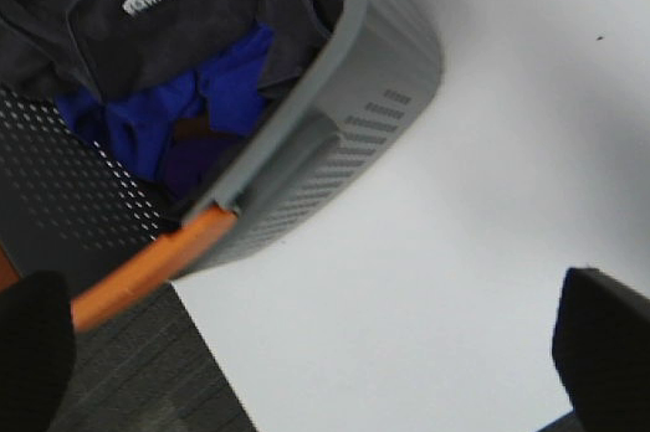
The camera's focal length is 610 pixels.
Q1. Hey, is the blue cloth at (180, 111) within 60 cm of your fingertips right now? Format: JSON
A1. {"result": true}

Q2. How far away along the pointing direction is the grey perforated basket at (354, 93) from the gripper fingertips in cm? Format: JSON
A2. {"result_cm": 17.4}

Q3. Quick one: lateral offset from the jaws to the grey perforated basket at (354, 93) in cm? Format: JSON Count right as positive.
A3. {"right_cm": 2.1}

